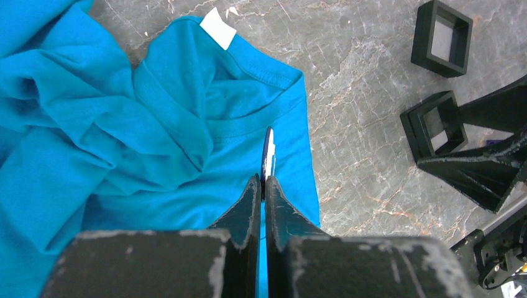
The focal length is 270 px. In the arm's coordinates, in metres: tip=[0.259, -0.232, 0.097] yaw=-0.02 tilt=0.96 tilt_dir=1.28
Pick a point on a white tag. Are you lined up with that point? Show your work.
White tag: pixel (222, 32)
Where the gripper would land if it went straight down: (231, 174)
Gap right in the picture ≈ -0.011 m
Gap up in the picture ≈ 0.110 m
Picture right, in the arm's axes = (cos(yaw), sin(yaw)) = (cos(-0.02), sin(-0.02)) = (1.000, -0.020)
Picture up, in the arm's axes = (-sin(yaw), cos(yaw)) = (0.020, 1.000)
Move = gap right × picture right + gap up × picture up = -0.011 × (1.000, -0.020) + 0.110 × (0.020, 1.000) = (-0.009, 0.110) m
Goal = tip + move = (0.259, -0.232) + (-0.009, 0.110) = (0.250, -0.122) m
Distance to move = √((-0.009)² + 0.110²) = 0.110 m
Lined up (within 0.02 m)? 0.110 ≥ 0.02, so no
